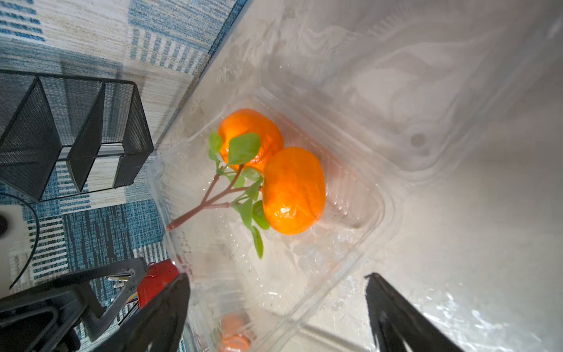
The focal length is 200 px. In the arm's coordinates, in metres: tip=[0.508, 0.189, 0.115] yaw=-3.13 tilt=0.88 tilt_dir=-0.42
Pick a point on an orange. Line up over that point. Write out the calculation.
Orange: at (294, 193)
Where the gripper would land: (368, 231)
Error right in the picture ≈ -0.031 m
Error up in the picture ≈ 0.031 m
Picture right, in the arm's axes = (cos(yaw), sin(yaw)) = (cos(-3.13), sin(-3.13)) = (-1.000, -0.012)
Picture up, in the arm's axes = (-sin(yaw), cos(yaw)) = (0.012, -1.000)
Move = error right × picture right + error up × picture up = -0.031 × (-1.000, -0.012) + 0.031 × (0.012, -1.000) = (0.031, -0.031) m
Goal = tip + move = (0.508, 0.189) + (0.031, -0.031) = (0.539, 0.158) m
Distance to move = √(0.031² + (-0.031)²) = 0.044 m
Lined up already (within 0.02 m)? 0.044 ≥ 0.02, so no
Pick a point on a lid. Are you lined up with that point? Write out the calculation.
Lid: at (401, 75)
Where the gripper would land: (368, 231)
Error right in the picture ≈ 0.016 m
Error up in the picture ≈ 0.107 m
Picture right, in the arm's axes = (cos(yaw), sin(yaw)) = (cos(-3.13), sin(-3.13)) = (-1.000, -0.012)
Picture up, in the arm's axes = (-sin(yaw), cos(yaw)) = (0.012, -1.000)
Move = error right × picture right + error up × picture up = 0.016 × (-1.000, -0.012) + 0.107 × (0.012, -1.000) = (-0.015, -0.107) m
Goal = tip + move = (0.508, 0.189) + (-0.015, -0.107) = (0.493, 0.082) m
Distance to move = √((-0.015)² + (-0.107)²) = 0.108 m
Lined up (within 0.02 m)? 0.108 ≥ 0.02, so no
